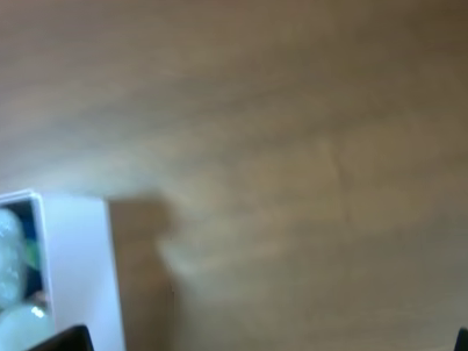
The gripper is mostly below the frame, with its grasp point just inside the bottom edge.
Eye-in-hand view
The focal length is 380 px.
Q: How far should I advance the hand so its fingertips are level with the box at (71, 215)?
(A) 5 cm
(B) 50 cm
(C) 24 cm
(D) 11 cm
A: C
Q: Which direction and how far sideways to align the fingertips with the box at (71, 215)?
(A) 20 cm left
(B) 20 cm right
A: A
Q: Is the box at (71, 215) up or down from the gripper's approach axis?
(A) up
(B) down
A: B
